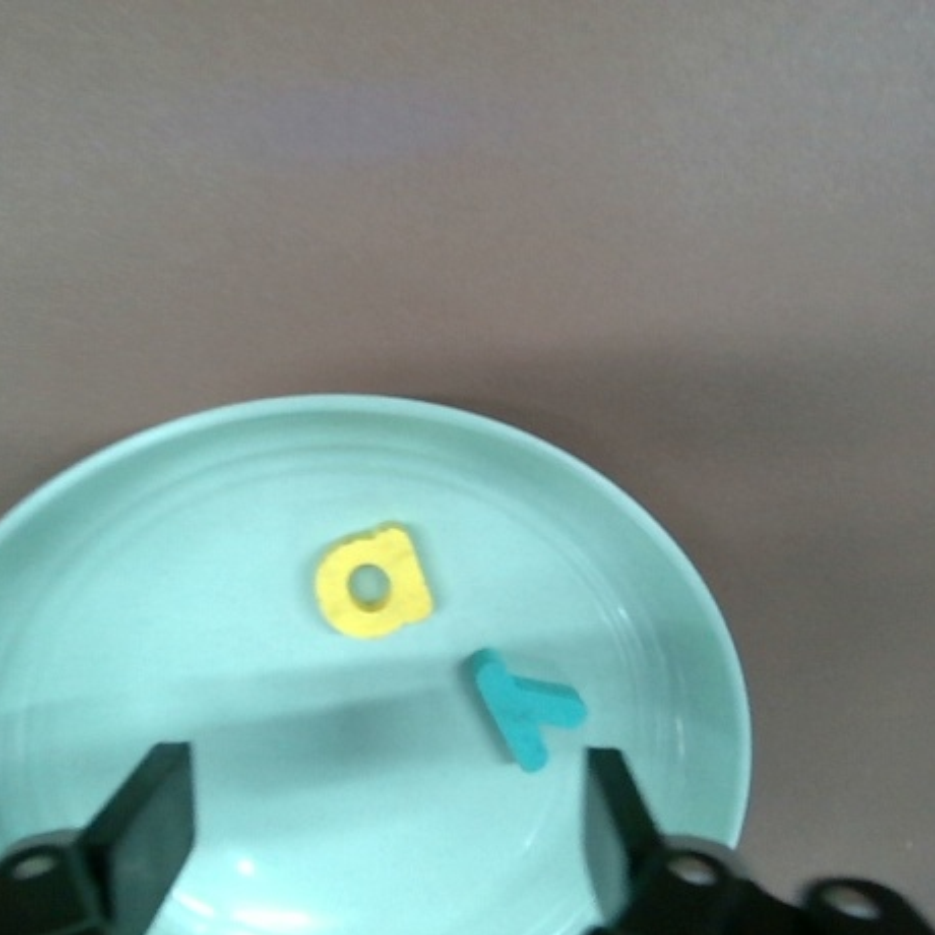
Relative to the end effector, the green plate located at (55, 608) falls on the left.
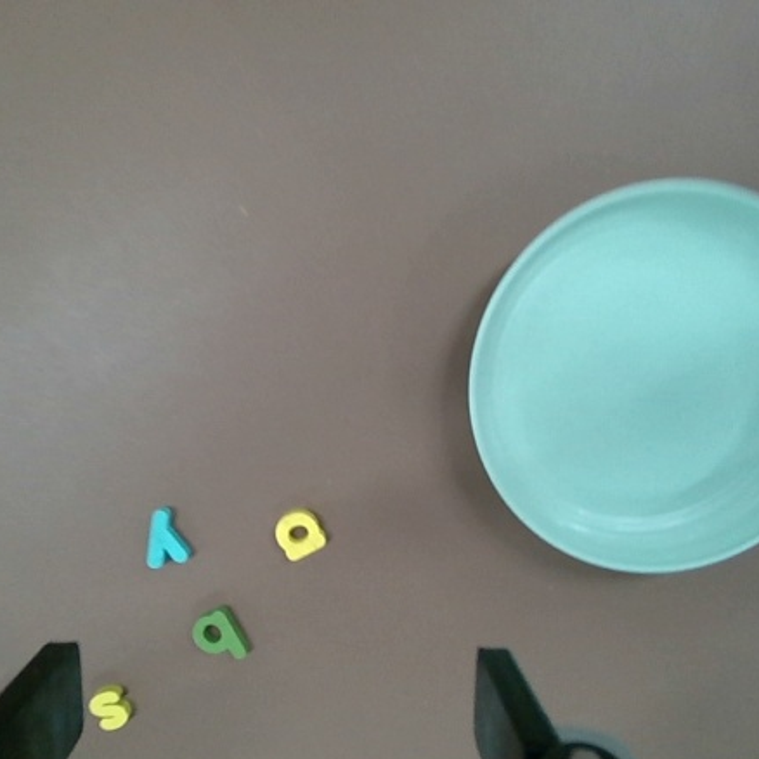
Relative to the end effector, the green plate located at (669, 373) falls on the right.
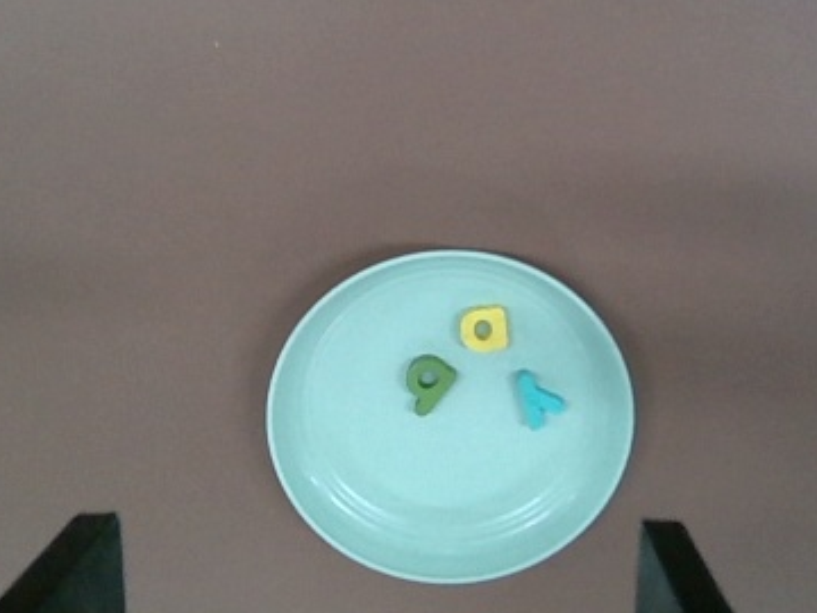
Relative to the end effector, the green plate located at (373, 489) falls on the left.
